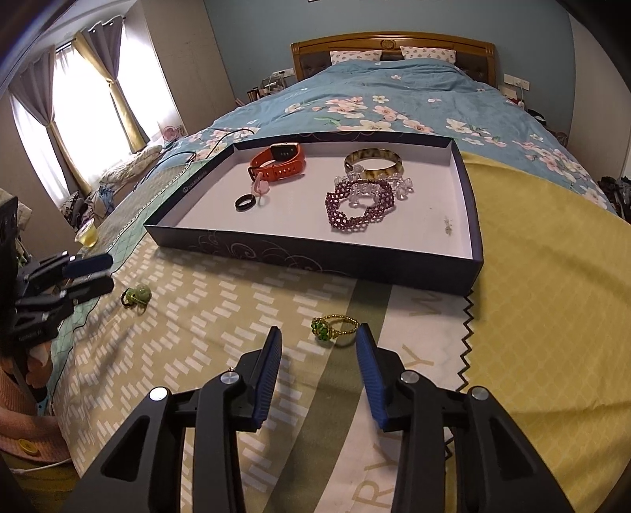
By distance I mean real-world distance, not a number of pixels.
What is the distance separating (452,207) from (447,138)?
0.10 meters

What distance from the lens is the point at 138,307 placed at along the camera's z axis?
176 millimetres

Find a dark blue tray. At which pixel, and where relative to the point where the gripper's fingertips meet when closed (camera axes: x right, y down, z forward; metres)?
(315, 256), offset (-0.002, -0.047, 0.019)

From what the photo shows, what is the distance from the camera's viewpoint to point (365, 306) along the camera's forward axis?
5.50 inches

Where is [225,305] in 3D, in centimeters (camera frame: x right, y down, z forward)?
(-6.4, 2.3, 16.0)

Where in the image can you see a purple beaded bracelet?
(359,205)

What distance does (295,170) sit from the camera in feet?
0.81

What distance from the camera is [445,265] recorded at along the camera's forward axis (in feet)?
0.38

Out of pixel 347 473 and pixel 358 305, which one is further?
pixel 358 305

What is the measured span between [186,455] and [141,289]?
149 millimetres

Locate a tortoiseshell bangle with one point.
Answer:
[372,162]

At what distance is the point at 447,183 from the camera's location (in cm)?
20.0

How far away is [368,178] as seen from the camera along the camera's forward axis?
0.711 feet

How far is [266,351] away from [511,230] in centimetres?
20.1

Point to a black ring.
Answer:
[245, 201]

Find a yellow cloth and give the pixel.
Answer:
(552, 316)

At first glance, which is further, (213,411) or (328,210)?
(328,210)

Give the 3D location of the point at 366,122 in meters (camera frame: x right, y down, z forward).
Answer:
(0.120, -0.367, 0.498)

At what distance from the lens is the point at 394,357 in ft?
0.30

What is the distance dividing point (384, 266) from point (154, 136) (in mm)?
2878

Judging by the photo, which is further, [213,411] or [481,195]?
[481,195]

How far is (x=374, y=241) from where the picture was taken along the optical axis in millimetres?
170
